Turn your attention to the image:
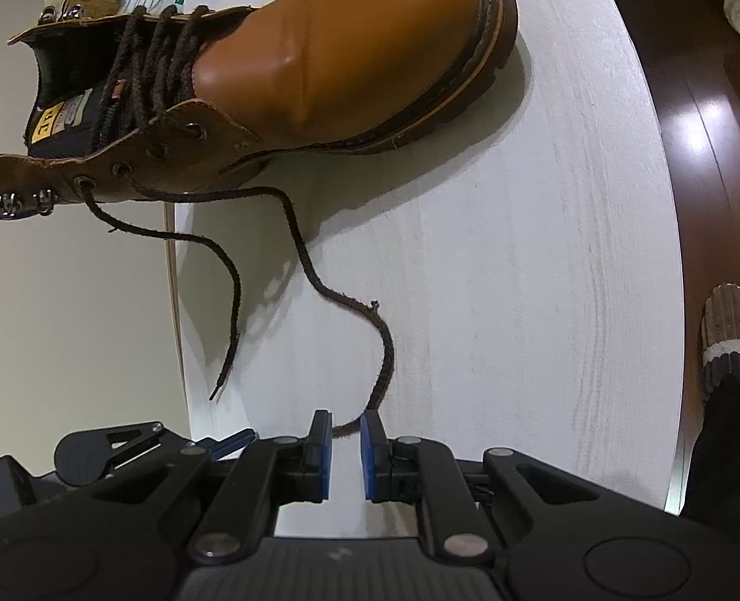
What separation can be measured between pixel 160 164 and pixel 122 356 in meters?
1.55

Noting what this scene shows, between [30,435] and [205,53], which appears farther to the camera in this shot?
[30,435]

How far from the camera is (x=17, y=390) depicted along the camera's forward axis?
3.526 ft

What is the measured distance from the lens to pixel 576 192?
124mm

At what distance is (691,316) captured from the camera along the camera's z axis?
1.901 feet

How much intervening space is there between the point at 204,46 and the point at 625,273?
0.19 m

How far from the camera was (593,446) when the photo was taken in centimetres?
12.3

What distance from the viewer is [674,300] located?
104 mm

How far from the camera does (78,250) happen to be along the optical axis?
1.32m

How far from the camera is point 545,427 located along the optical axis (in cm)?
13.5

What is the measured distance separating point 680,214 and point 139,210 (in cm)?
179.7

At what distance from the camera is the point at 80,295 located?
1.32m

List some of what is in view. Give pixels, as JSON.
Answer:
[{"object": "counter", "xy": [510, 280]}]

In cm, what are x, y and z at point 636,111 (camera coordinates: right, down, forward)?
(8.7, -6.2, 10.6)

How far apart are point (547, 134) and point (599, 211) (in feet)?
0.11

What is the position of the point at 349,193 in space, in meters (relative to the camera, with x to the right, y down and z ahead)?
(-0.009, -0.050, 0.191)

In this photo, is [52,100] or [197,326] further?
[197,326]

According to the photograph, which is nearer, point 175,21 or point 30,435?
point 175,21
